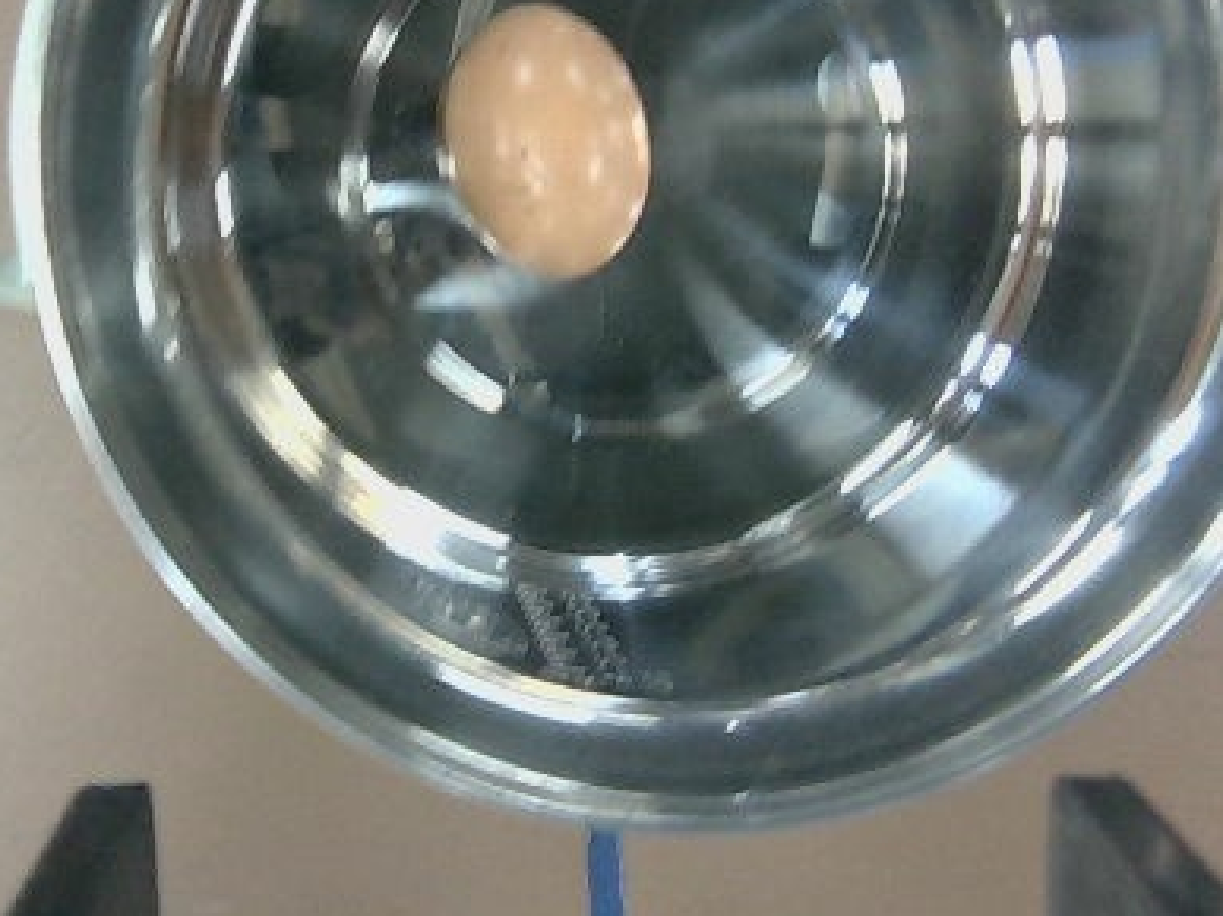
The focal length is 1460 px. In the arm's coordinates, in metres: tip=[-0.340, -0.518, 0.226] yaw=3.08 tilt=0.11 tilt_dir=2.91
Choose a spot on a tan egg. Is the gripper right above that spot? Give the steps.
Tan egg: pixel (545, 115)
Spot straight below the gripper: (445, 444)
Error right in the picture ≈ 0.022 m
Error up in the picture ≈ 0.076 m
Picture right, in the arm's axes = (cos(yaw), sin(yaw)) = (cos(3.08), sin(3.08)) = (-0.998, 0.062)
Picture up, in the arm's axes = (-sin(yaw), cos(yaw)) = (-0.062, -0.998)
Move = error right × picture right + error up × picture up = 0.022 × (-0.998, 0.062) + 0.076 × (-0.062, -0.998) = (-0.027, -0.074) m
Target = tip + move = (-0.340, -0.518) + (-0.027, -0.074) = (-0.367, -0.592) m
Distance to move = √((-0.027)² + (-0.074)²) = 0.079 m
Lined up (within 0.02 m)? 0.079 ≥ 0.02, so no
